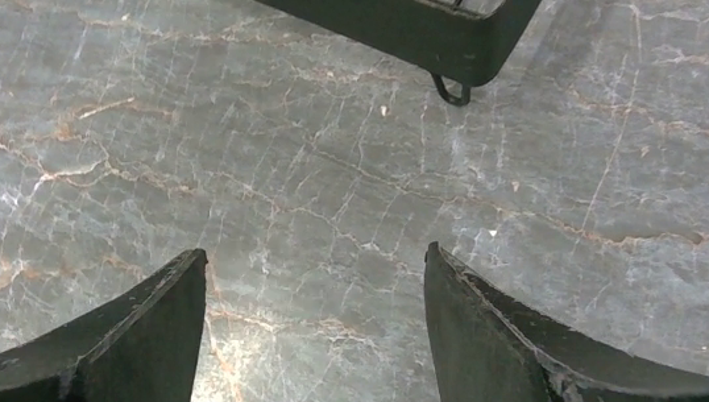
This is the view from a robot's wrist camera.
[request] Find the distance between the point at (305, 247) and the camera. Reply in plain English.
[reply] Looking through the camera, the point at (305, 247) is about 10.6 inches away.
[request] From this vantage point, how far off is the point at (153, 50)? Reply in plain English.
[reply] Seen from the camera, the point at (153, 50) lies at a depth of 12.5 inches.
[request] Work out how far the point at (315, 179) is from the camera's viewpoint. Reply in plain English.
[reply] The camera sees the point at (315, 179) at a depth of 11.0 inches.
